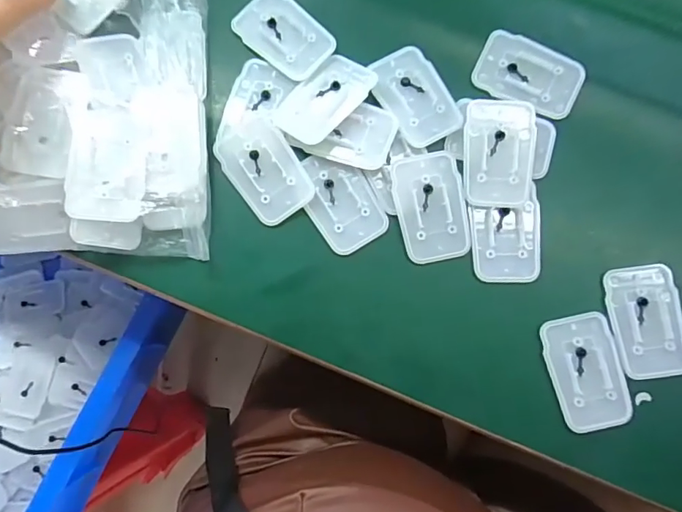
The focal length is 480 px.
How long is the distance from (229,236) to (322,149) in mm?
86

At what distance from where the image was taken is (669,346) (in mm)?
320

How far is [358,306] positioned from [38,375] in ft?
1.267

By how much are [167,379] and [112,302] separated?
1.716 feet

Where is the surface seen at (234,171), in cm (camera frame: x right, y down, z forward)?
(-7.1, -5.6, 31.6)

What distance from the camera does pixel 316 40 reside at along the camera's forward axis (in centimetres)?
32.7

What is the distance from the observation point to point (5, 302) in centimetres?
52.2

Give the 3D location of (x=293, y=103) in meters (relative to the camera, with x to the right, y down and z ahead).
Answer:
(-0.032, -0.103, 0.322)

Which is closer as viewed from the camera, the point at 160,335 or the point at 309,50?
the point at 309,50

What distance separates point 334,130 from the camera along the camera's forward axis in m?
0.314

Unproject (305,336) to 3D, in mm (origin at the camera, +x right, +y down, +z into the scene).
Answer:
(-24, 53, 317)

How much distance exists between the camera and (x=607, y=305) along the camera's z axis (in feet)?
1.060

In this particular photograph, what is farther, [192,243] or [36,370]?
[36,370]

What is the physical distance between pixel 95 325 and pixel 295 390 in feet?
0.754

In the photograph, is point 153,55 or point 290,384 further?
point 290,384

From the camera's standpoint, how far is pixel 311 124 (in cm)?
31.5

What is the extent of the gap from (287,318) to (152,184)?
0.123 metres

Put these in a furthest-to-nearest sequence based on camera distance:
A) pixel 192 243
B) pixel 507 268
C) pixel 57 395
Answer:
pixel 57 395 → pixel 507 268 → pixel 192 243

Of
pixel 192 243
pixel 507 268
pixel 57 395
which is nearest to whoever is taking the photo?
pixel 192 243

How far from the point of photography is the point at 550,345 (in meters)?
0.317

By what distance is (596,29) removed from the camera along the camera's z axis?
36.0 cm

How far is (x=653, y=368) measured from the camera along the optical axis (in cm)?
31.9

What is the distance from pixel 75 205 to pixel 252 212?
108 millimetres
